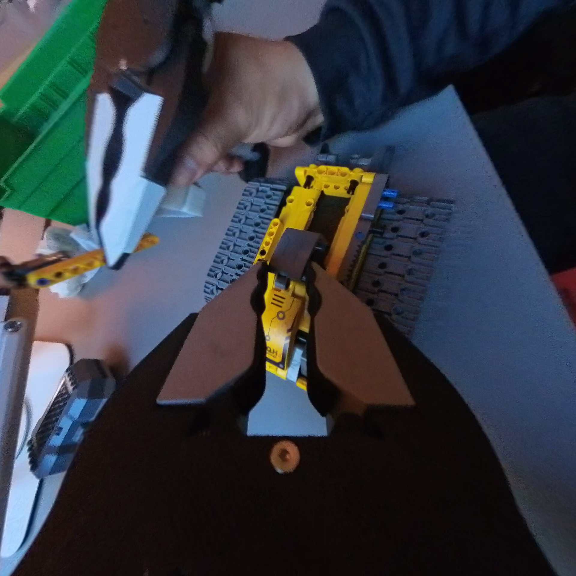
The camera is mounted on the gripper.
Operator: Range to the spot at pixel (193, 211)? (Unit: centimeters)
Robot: I'd estimate 17.1 cm.
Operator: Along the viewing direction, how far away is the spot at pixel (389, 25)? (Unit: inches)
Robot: 6.1 in or so.
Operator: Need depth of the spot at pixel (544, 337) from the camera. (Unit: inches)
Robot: Depth: 5.8 in.
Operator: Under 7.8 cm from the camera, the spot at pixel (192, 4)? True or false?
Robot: false
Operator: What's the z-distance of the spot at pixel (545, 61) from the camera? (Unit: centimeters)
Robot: Its depth is about 52.3 cm.
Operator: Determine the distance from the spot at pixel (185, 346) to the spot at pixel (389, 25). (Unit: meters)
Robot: Somewhere around 0.225 m.
